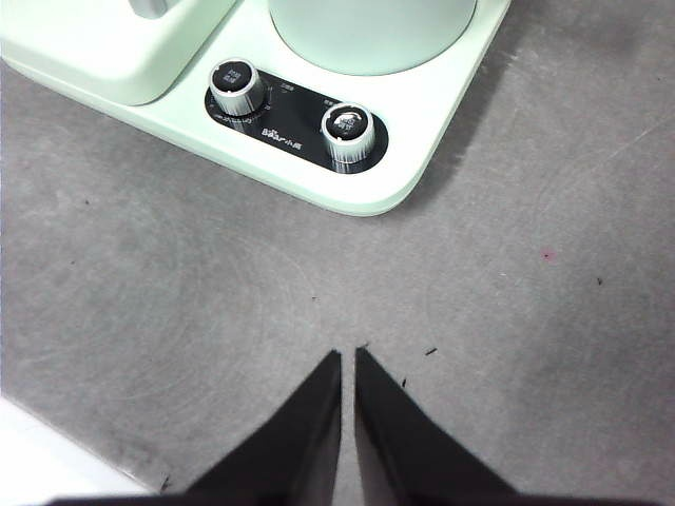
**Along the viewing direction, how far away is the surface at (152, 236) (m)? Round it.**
It's about 0.36 m away.

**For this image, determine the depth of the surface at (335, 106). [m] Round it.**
That's 0.30 m.

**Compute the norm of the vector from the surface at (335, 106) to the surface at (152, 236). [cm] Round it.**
Estimated: 17 cm.

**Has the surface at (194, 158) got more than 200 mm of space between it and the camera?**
Yes

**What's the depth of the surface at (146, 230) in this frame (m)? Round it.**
Its depth is about 0.36 m.

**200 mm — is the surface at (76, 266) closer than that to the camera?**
No

